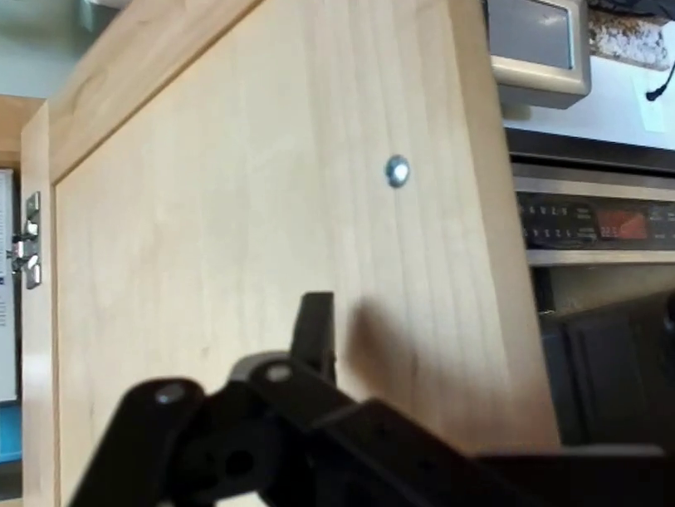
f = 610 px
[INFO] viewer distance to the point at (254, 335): 8.2 in
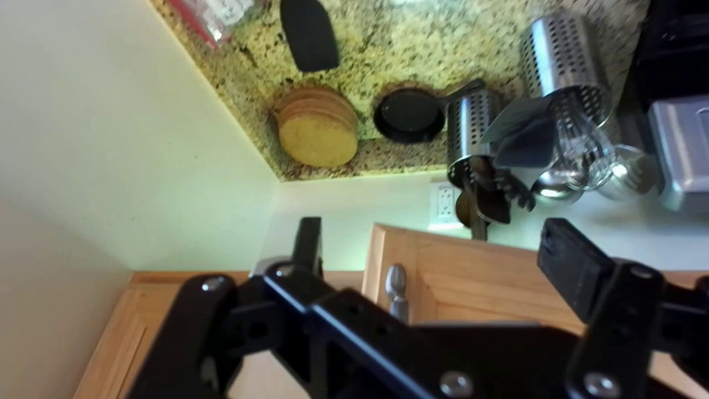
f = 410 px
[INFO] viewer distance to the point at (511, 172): 26.5 in
